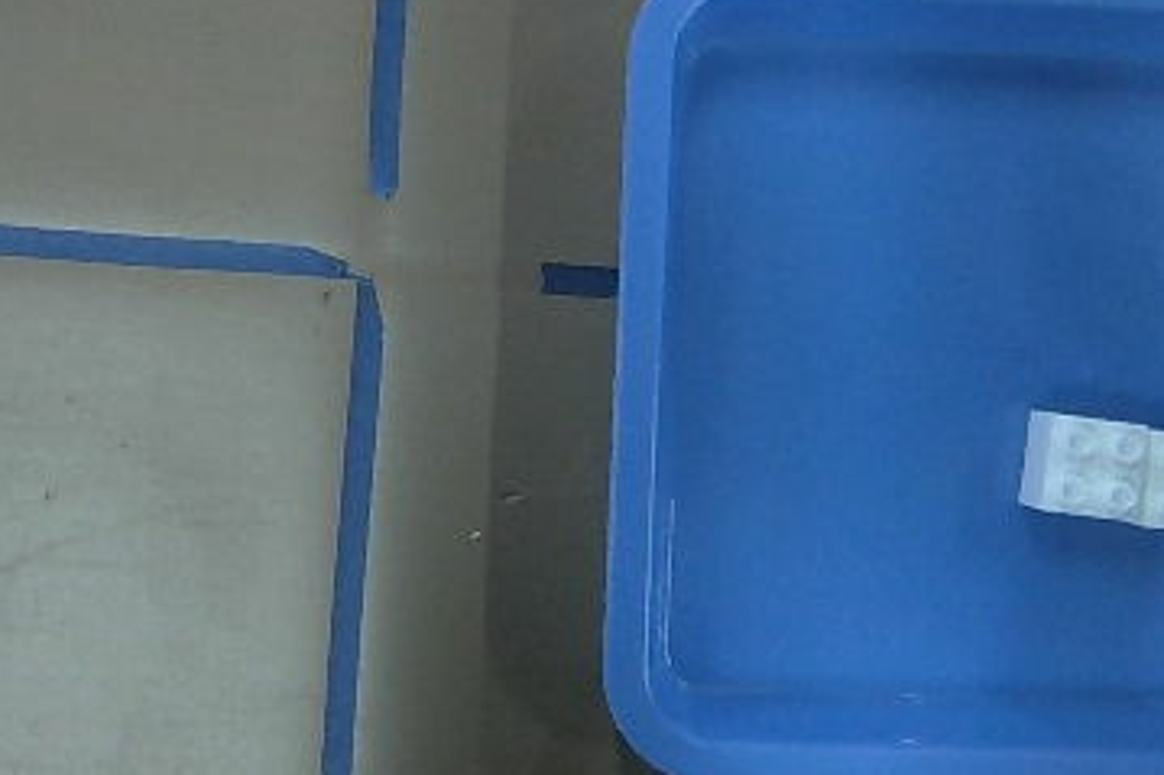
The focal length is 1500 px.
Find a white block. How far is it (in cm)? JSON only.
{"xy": [1120, 471], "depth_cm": 49.4}
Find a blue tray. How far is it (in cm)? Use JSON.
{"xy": [948, 196], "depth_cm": 51.2}
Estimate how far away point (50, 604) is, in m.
0.504
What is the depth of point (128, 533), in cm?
50.5
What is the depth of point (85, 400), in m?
0.505
